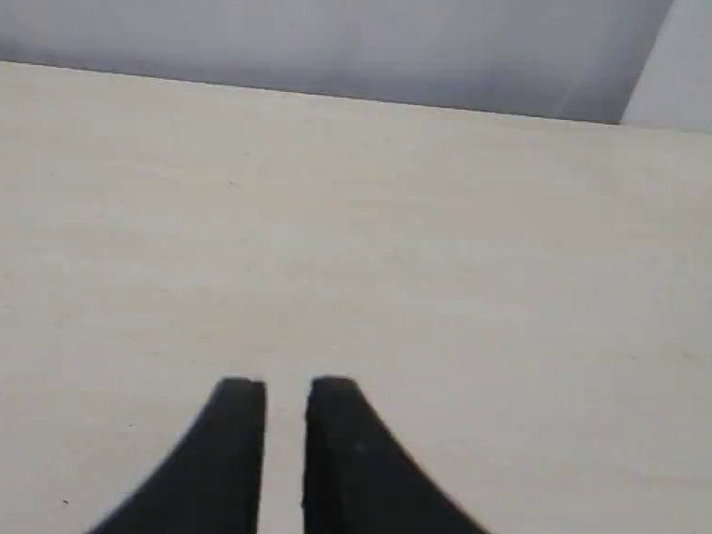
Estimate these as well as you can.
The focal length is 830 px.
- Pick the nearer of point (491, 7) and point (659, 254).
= point (659, 254)
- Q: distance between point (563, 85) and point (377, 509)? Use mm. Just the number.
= 696
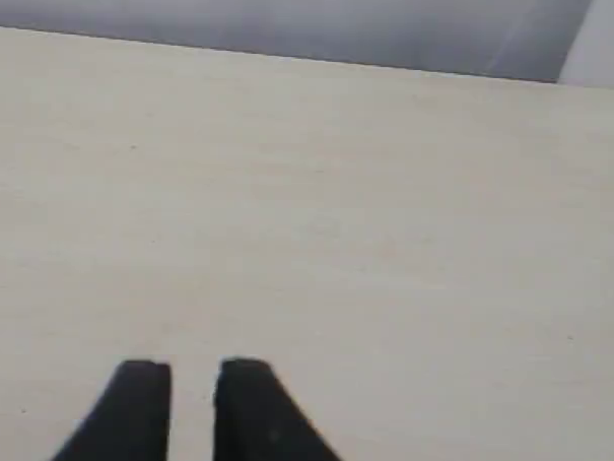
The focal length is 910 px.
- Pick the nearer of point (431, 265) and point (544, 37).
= point (431, 265)
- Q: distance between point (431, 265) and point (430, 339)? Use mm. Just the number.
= 64
